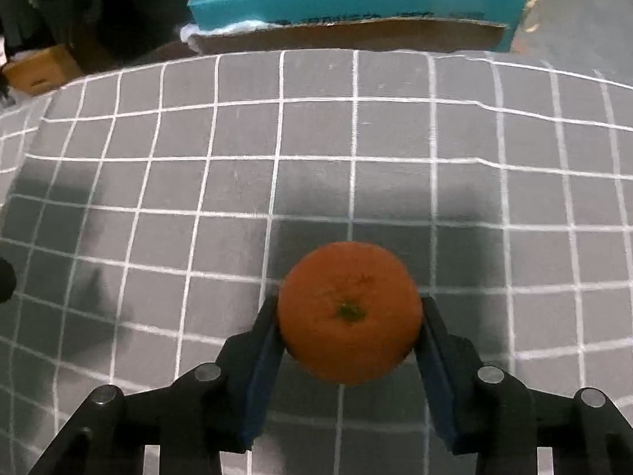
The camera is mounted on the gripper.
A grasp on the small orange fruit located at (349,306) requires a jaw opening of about 4 cm.
